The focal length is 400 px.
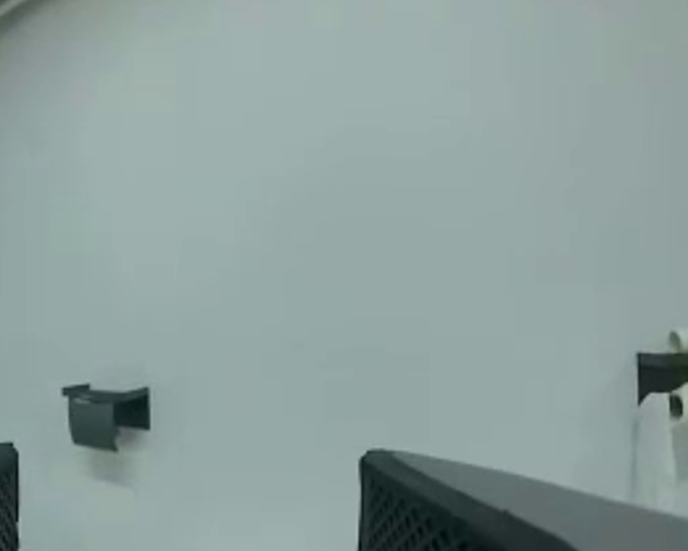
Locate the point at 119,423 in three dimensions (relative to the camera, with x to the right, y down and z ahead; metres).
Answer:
(-0.477, 0.346, 0.764)

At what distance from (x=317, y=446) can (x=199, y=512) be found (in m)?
0.301

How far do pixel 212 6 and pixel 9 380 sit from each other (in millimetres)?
1222

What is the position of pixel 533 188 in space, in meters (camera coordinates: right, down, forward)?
(0.361, -0.156, 0.773)

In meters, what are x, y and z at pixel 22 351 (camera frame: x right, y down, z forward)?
(-0.855, 0.229, 0.835)

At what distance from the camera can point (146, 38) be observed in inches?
36.65

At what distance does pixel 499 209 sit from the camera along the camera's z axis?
2.541ft

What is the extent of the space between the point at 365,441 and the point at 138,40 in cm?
117.5

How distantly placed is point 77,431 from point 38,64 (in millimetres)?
1234

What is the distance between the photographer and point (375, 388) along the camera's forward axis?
75.0 centimetres

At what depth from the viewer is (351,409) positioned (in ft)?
2.453

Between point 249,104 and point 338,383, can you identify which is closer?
point 338,383

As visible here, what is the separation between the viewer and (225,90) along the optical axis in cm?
87.2

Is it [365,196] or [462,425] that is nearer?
[462,425]

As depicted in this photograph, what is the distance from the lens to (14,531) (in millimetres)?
61

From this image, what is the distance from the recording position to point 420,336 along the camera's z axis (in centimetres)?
75.6

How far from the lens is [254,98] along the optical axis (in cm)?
85.9

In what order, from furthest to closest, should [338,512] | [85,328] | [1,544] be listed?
[85,328]
[338,512]
[1,544]

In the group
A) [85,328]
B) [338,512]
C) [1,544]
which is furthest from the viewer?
[85,328]

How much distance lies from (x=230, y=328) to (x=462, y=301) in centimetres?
44.4

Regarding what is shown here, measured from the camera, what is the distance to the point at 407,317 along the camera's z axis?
763 millimetres

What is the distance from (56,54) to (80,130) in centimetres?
39.3
